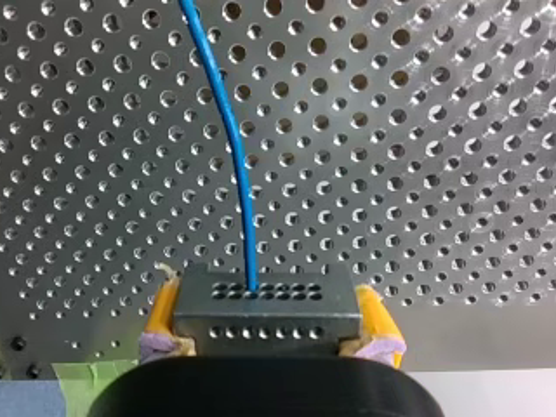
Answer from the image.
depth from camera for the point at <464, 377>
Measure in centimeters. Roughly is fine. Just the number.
39
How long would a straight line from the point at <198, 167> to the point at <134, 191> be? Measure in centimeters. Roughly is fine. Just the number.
4
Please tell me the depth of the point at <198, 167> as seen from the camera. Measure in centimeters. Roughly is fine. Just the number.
30
